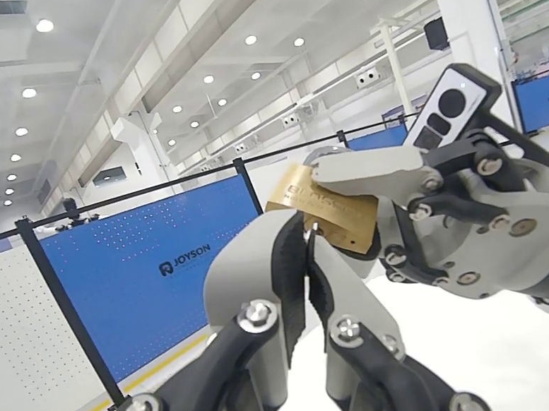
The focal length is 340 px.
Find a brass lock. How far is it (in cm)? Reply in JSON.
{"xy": [328, 210], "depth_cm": 14.1}
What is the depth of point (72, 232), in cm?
182.5
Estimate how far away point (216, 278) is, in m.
0.102
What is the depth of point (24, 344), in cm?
162.7
